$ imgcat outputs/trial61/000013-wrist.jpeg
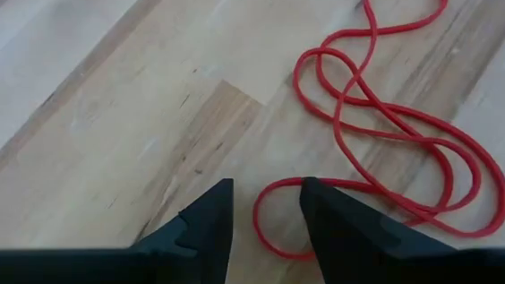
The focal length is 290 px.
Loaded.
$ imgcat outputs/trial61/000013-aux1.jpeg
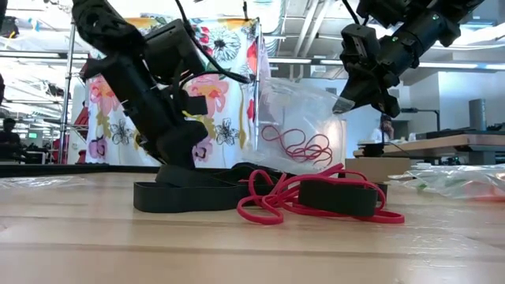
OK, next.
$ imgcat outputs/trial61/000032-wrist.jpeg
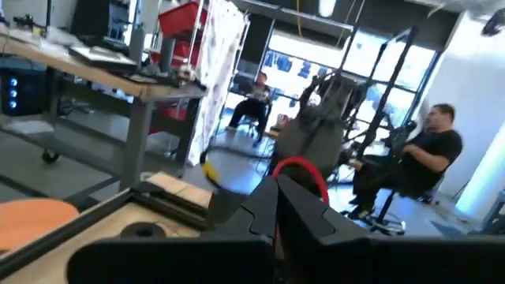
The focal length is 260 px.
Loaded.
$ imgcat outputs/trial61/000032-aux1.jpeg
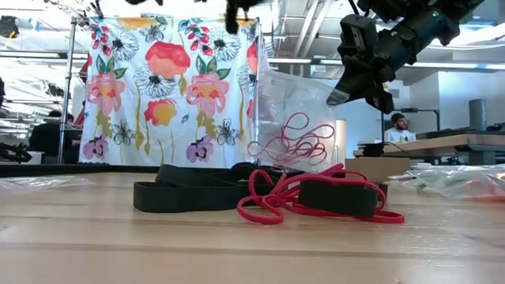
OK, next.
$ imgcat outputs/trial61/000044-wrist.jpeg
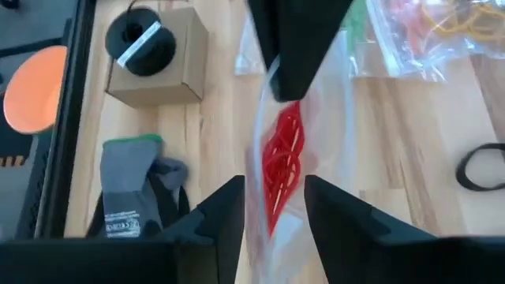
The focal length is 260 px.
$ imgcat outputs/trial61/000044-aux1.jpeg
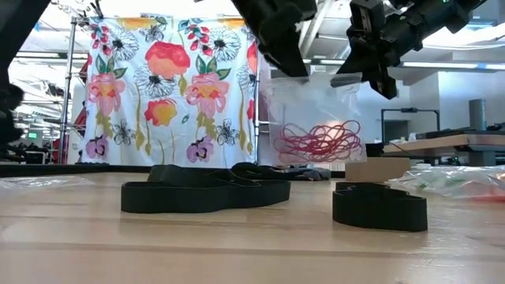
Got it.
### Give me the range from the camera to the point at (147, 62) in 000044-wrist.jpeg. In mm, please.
278 millimetres

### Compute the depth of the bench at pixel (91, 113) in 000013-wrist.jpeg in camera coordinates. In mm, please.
112 millimetres

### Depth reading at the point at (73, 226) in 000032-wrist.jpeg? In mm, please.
461 millimetres

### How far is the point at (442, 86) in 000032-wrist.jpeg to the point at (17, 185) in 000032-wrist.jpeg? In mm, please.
4941 millimetres

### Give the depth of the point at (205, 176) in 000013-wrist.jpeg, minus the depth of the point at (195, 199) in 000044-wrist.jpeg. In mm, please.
-195 millimetres

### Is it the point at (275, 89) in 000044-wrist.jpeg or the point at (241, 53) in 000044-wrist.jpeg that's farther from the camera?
The point at (241, 53) in 000044-wrist.jpeg

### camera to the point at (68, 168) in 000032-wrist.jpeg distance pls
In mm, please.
2133 millimetres

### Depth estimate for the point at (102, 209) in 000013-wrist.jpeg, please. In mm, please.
103 millimetres

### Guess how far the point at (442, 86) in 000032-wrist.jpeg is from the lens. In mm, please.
3693 millimetres

